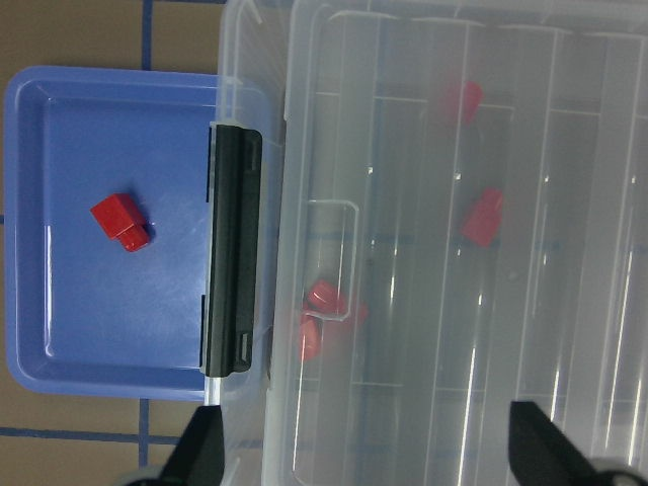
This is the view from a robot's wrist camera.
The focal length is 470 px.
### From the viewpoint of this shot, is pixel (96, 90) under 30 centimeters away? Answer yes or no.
no

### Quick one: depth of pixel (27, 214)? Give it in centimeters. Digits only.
47.8

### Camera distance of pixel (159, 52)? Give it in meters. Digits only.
0.482

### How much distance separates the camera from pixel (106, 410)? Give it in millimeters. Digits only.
517

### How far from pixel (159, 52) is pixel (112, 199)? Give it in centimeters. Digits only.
16.0

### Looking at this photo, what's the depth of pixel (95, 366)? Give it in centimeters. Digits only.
50.8

